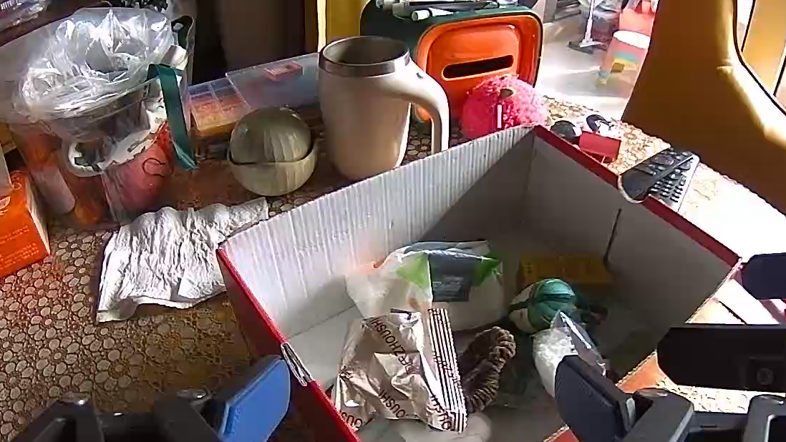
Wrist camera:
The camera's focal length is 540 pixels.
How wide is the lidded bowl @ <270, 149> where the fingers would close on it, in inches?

3.5

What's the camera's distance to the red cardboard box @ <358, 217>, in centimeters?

37.6

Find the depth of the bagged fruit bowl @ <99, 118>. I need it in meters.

0.429

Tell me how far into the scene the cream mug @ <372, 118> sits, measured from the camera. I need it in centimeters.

50.4

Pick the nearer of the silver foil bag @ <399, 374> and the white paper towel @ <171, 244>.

silver foil bag

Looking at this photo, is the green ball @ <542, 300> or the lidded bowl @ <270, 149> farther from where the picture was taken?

lidded bowl

